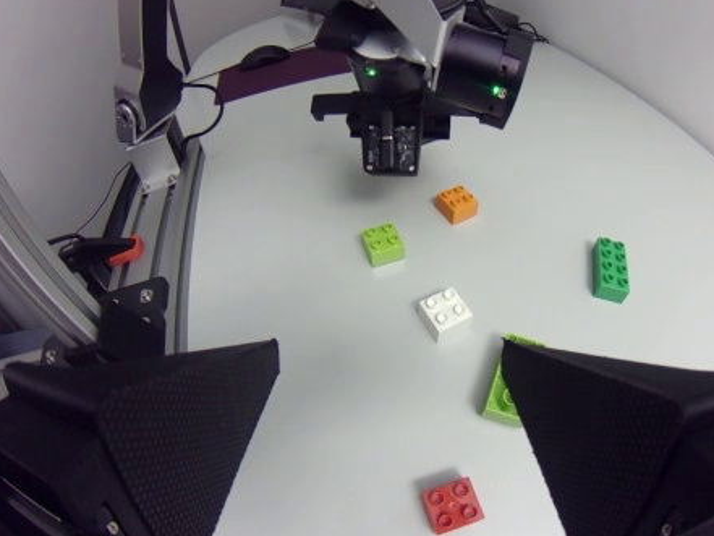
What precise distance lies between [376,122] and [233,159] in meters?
0.291

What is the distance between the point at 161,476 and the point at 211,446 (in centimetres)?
1.9

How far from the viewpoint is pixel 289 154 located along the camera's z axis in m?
0.476

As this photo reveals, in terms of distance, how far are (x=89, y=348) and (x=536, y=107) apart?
2.171ft

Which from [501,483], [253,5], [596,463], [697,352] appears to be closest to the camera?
[596,463]

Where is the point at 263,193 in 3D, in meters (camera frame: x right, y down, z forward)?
(-0.114, -0.088, 0.427)

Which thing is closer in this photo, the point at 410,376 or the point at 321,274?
the point at 410,376

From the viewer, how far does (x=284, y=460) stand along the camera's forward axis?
233 mm

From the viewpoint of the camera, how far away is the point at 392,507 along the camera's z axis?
0.674 ft

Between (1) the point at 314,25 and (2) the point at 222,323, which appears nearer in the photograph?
(2) the point at 222,323

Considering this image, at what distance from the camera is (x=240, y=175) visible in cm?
45.7

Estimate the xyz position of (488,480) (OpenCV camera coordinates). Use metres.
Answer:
(0.084, 0.145, 0.208)

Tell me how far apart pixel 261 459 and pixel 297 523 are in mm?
54

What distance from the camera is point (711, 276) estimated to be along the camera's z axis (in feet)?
0.896

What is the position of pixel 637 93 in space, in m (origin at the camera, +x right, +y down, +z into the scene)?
(0.616, -0.392, 0.577)

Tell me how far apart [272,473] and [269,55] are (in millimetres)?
820

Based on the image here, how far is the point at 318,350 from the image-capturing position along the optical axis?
28.8cm

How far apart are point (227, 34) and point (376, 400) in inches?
112.19

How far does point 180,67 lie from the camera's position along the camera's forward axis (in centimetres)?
226.2

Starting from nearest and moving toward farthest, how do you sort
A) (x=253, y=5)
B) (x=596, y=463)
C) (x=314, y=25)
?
(x=596, y=463) → (x=314, y=25) → (x=253, y=5)

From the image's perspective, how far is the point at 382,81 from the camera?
24.3 cm

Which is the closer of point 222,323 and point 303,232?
point 222,323

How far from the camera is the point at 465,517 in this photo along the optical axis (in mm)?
177
